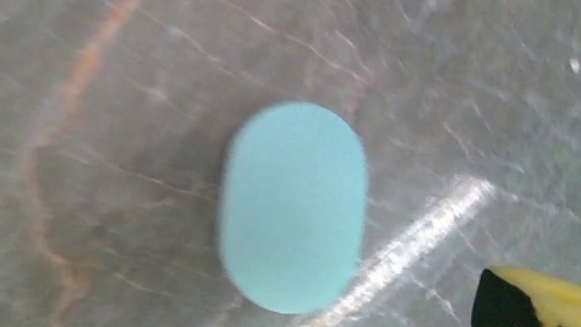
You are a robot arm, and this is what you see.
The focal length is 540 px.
is the teal oval case at [294, 190] thinner than 2 centimeters across
nope
i need the depth for the teal oval case at [294, 190]
[cm] No need to be exact. Leave out the unit.
16
I need the length of the teal oval case at [294, 190]. [cm] No need to be exact. Leave out the unit.
6
